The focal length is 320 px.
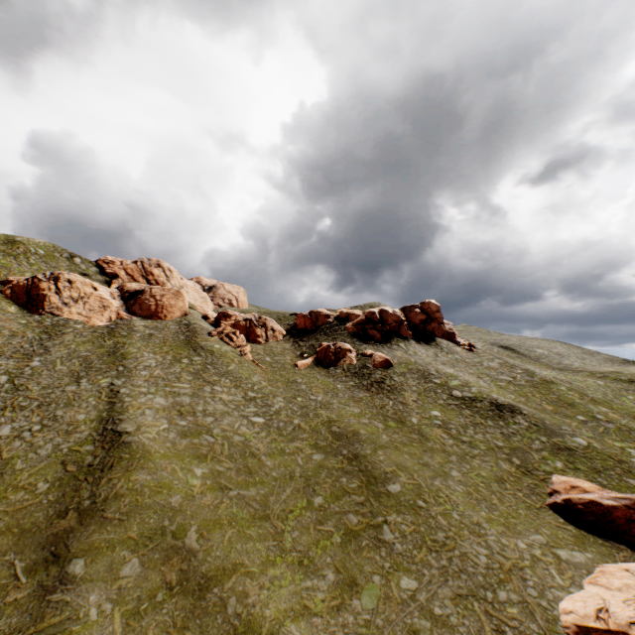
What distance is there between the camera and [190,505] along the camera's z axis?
21.6 metres

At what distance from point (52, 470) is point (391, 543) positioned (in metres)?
24.5

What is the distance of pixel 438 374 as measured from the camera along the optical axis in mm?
45625

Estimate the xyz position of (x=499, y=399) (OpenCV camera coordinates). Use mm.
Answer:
(23009, 10345, 40125)

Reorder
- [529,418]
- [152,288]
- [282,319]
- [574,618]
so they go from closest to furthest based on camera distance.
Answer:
[574,618] < [529,418] < [152,288] < [282,319]

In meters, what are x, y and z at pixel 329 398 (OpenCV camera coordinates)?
(1.55, 10.12, 39.72)

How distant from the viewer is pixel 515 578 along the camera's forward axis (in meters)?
19.1

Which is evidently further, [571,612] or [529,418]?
[529,418]

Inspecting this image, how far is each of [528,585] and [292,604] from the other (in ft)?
45.9

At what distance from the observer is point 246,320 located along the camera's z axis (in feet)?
186

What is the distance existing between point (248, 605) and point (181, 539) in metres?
5.74

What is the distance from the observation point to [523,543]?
21.9 m

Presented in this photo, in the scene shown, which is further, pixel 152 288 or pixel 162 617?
pixel 152 288

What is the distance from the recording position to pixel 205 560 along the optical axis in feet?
61.3

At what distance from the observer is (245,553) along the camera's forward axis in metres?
19.4

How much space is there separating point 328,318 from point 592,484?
43.1 meters

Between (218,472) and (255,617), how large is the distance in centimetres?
1063

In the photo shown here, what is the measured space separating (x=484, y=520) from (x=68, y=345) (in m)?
46.8

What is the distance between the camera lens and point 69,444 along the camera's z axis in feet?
83.3

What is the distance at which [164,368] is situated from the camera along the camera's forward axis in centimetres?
3781

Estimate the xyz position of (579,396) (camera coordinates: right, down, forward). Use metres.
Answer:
(36.76, 11.05, 44.47)

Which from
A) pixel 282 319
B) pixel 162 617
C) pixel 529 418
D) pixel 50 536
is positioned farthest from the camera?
pixel 282 319

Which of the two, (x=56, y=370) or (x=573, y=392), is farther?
(x=573, y=392)
